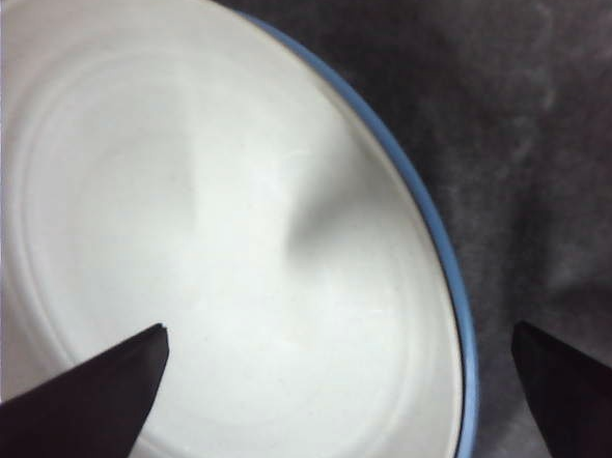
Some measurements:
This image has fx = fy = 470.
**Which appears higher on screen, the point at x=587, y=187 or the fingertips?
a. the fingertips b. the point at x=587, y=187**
b. the point at x=587, y=187

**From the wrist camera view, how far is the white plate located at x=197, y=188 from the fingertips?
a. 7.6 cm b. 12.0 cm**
a. 7.6 cm

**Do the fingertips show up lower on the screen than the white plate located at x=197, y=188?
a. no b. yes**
b. yes

